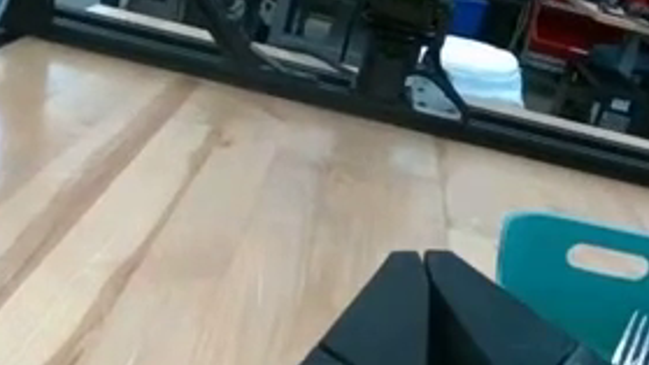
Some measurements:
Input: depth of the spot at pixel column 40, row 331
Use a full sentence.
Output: The depth of the spot at pixel column 40, row 331 is 36.2 centimeters.
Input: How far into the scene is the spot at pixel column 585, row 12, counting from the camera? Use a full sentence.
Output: Relative to the camera, the spot at pixel column 585, row 12 sits at a depth of 333.3 centimeters.
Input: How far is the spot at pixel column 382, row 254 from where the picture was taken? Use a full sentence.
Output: The depth of the spot at pixel column 382, row 254 is 50.6 centimeters.
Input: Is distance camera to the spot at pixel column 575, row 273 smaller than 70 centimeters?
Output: yes
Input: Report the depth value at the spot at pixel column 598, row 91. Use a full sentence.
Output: From where the picture was taken, the spot at pixel column 598, row 91 is about 321.2 centimeters away.
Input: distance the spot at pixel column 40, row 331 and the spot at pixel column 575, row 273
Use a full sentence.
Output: The straight-line distance between the spot at pixel column 40, row 331 and the spot at pixel column 575, row 273 is 28.1 centimeters.
